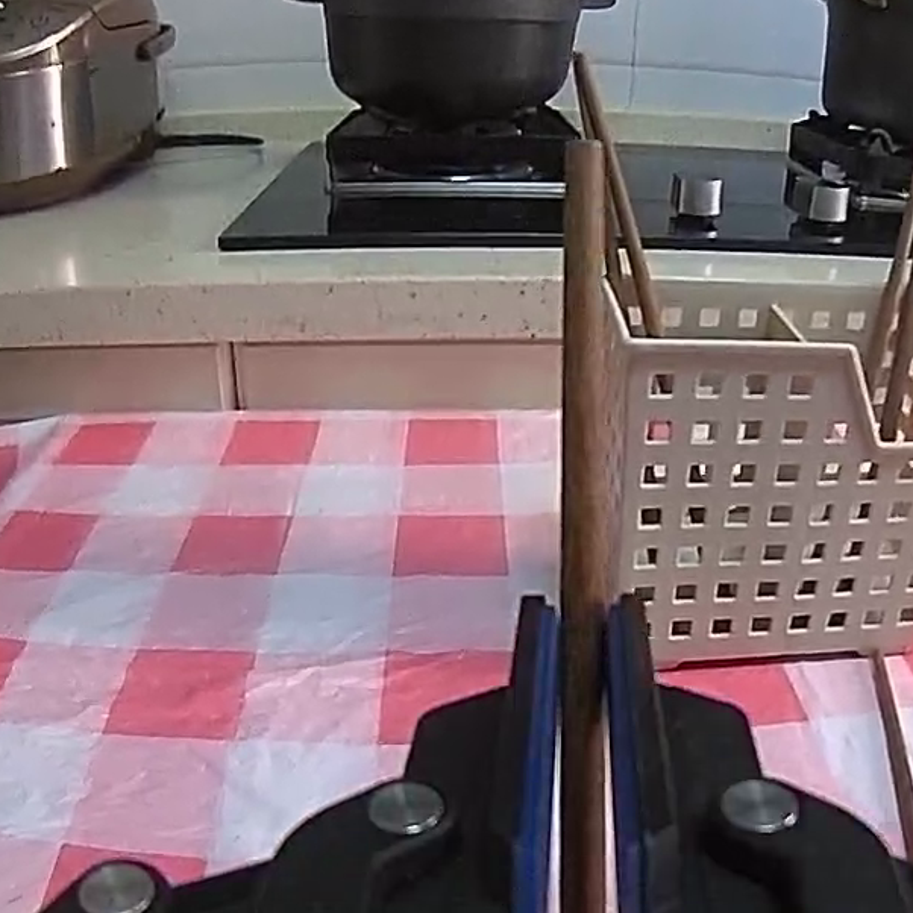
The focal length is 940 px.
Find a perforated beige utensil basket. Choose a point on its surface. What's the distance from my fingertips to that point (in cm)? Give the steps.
Where the fingertips would meet: at (581, 642), depth ~ 13.1 cm
Perforated beige utensil basket: at (777, 533), depth ~ 35.3 cm
Forward = object depth - fingertip depth = 35.3 - 13.1 = 22.2 cm
Right of the fingertips ~ 7.5 cm
Down from the fingertips ~ 1.7 cm
Total distance = sqrt(forward**2 + right**2 + down**2) = sqrt(22.2**2 + 7.5**2 + 1.7**2) = 23.5 cm
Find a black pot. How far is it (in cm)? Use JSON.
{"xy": [448, 40], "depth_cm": 70.8}
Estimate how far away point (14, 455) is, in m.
0.533
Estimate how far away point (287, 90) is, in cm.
104.5
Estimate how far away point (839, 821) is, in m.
0.077
